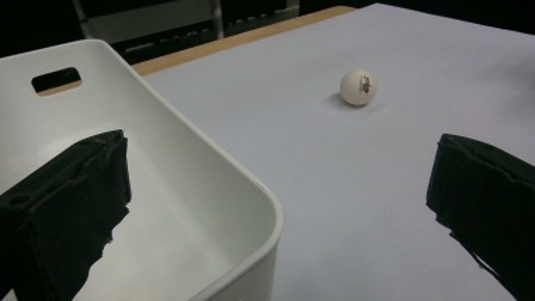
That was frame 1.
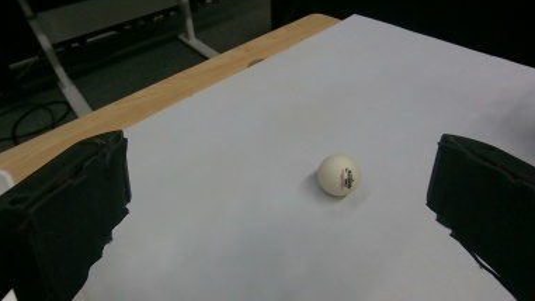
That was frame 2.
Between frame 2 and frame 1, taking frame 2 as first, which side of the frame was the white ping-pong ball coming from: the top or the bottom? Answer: the bottom
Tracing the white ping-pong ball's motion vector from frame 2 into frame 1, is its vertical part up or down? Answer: up
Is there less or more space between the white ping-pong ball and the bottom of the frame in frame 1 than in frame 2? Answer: more
